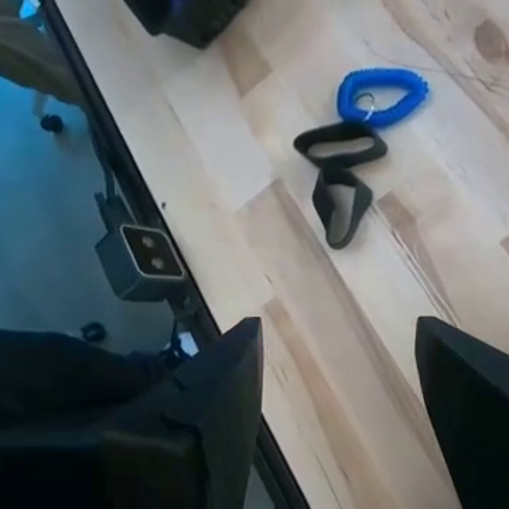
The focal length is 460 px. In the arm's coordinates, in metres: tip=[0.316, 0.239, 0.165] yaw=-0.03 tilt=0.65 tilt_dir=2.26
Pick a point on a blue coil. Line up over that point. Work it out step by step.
Blue coil: at (382, 96)
Going straight down, the gripper lands at: (458, 319)
Error right in the picture: about -0.041 m
Error up in the picture: about 0.143 m
Picture right, in the arm's axes = (cos(yaw), sin(yaw)) = (cos(-0.03), sin(-0.03)) = (1.000, -0.030)
Picture up, in the arm's axes = (-sin(yaw), cos(yaw)) = (0.030, 1.000)
Move = error right * picture right + error up * picture up = -0.041 * (1.000, -0.030) + 0.143 * (0.030, 1.000) = (-0.037, 0.144) m
Target = tip + move = (0.316, 0.239) + (-0.037, 0.144) = (0.279, 0.383) m
Length of the move = sqrt((-0.037)^2 + 0.144^2) = 0.149 m
Lined up before the move (within 0.02 m)? 0.149 >= 0.02, so no
